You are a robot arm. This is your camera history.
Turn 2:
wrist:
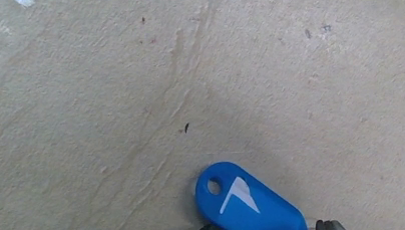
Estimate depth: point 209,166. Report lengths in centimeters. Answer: About 14.6 cm
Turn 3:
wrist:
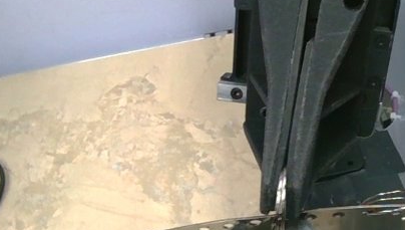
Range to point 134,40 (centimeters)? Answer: About 78.5 cm
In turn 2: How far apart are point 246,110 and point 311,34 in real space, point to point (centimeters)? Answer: About 3.8 cm
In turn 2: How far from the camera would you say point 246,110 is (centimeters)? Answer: About 15.2 cm
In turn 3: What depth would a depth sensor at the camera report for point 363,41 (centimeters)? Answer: About 17.4 cm
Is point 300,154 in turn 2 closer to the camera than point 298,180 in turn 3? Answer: No
